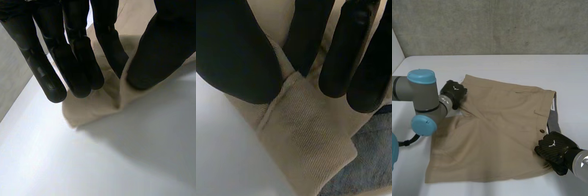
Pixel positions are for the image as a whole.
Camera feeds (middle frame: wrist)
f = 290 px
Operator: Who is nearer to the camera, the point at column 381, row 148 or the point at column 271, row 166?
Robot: The point at column 271, row 166.
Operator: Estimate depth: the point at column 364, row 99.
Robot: 11.8 cm.
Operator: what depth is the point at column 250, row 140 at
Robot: 13.1 cm.
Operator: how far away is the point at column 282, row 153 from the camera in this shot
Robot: 12.5 cm.
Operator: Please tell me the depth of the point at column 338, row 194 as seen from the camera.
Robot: 13.4 cm.
